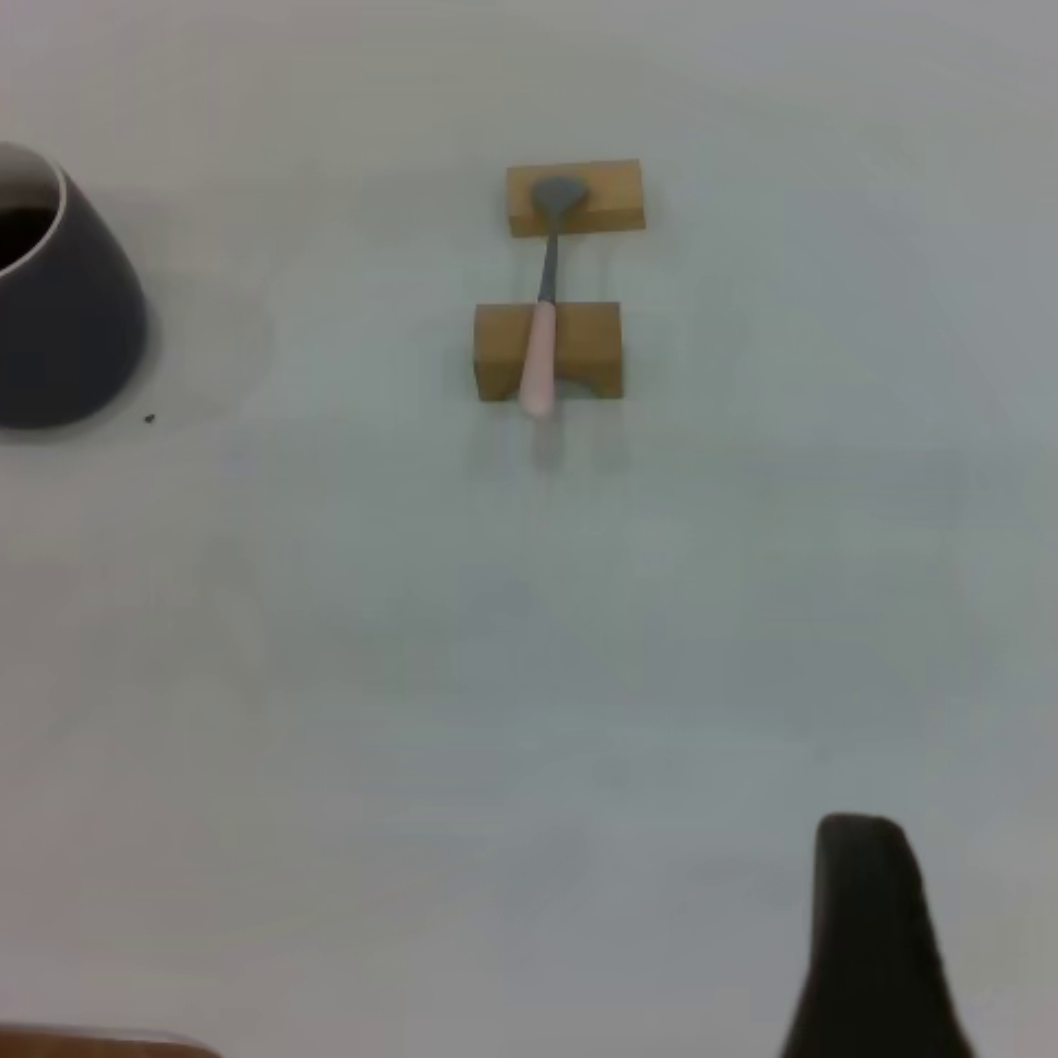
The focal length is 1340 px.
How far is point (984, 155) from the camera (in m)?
0.578
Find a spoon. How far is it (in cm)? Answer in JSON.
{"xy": [541, 333], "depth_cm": 50.0}
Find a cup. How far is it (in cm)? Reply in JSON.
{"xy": [29, 309], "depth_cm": 47.0}
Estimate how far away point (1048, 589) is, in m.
0.477
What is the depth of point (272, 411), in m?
0.518
